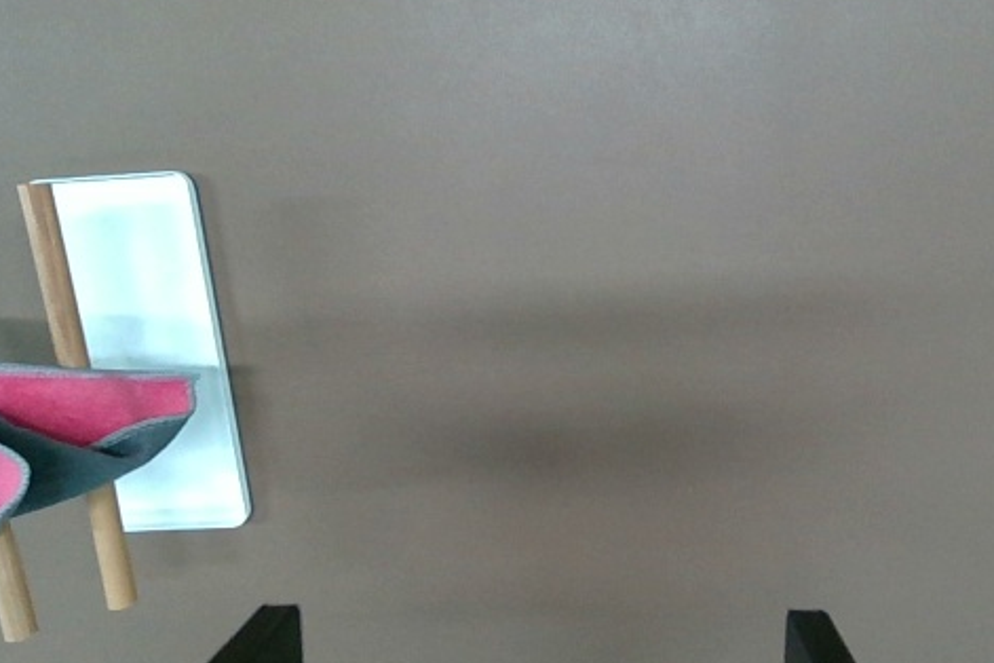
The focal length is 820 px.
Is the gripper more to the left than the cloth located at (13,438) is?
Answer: No
